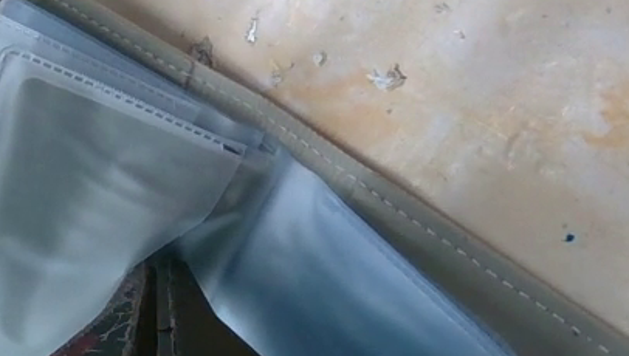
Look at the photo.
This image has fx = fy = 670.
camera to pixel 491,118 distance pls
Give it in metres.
Approximately 0.125 m.
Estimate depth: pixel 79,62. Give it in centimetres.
Approximately 13.1 cm.
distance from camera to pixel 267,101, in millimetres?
Approximately 143 mm.
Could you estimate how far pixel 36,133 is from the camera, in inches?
Approximately 5.0 in.
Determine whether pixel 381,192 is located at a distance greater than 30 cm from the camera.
No.
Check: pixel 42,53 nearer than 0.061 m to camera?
No.
